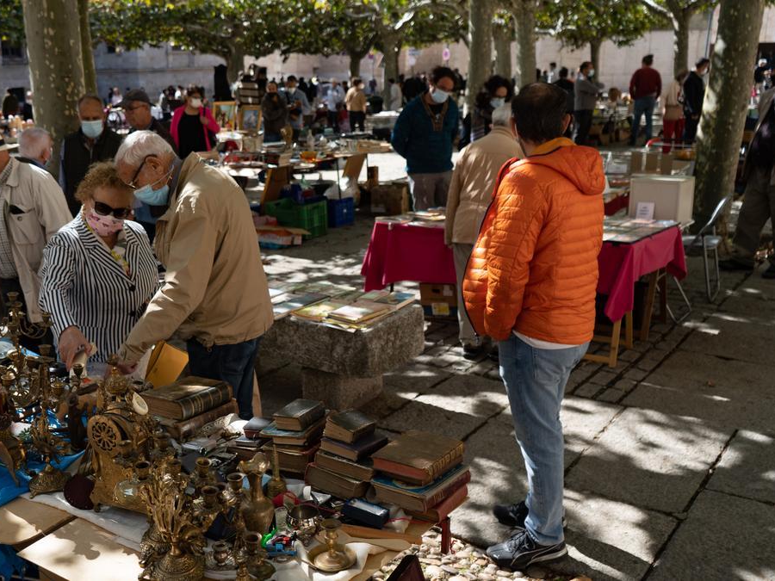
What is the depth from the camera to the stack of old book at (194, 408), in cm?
292.9
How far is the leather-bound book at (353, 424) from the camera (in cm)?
269.5
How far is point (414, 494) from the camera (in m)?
2.555
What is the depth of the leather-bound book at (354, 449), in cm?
267.2
